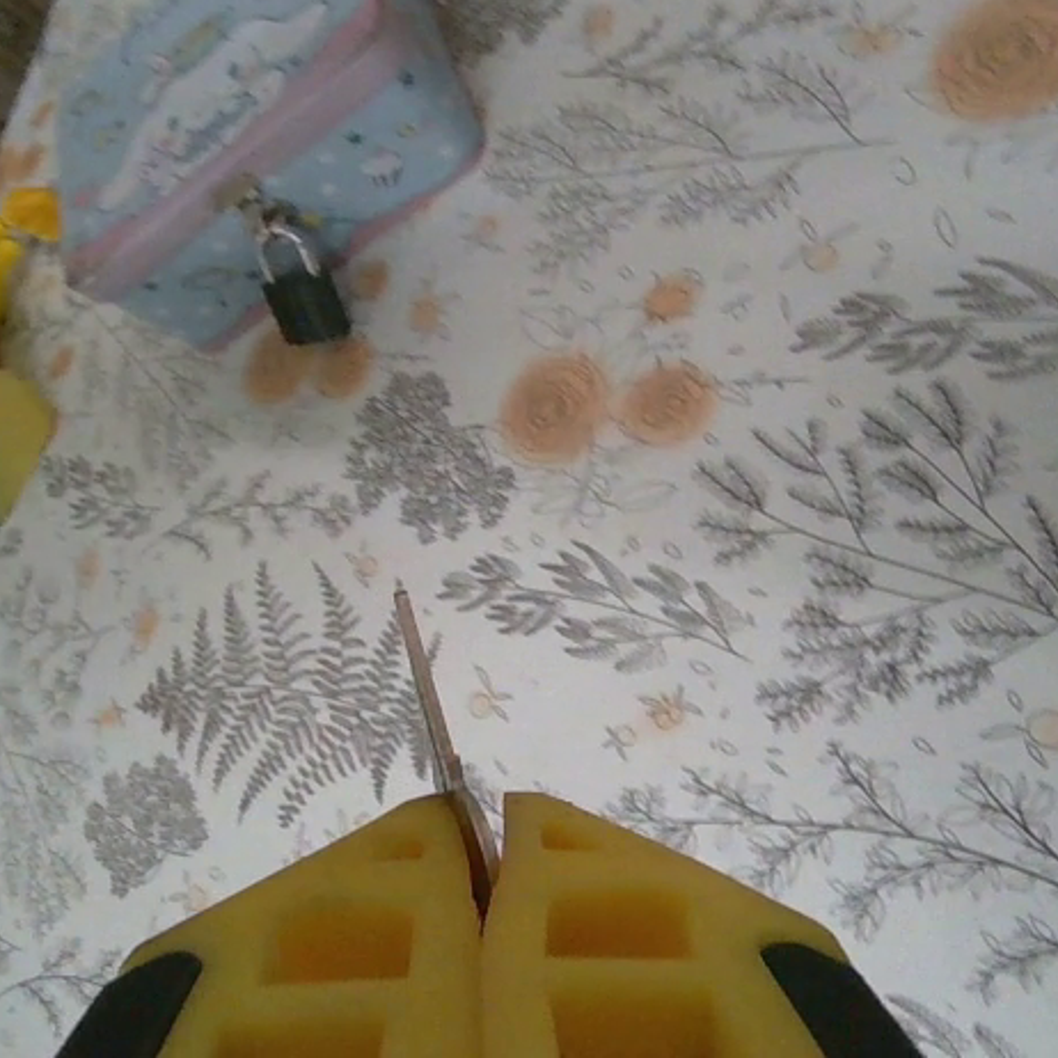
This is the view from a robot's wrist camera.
- Along whichever side is longest, how long is the dark padlock? Report lengths in cm.
- Somewhere around 5.2 cm.
- Tell me the distance from the viewpoint to the thin metal key. Report lengths in cm.
- Approximately 7.8 cm.
- Work out how far the thin metal key at pixel (484, 853) is from the dark padlock at pixel (305, 301). Report lengths in cm.
- 31.8 cm
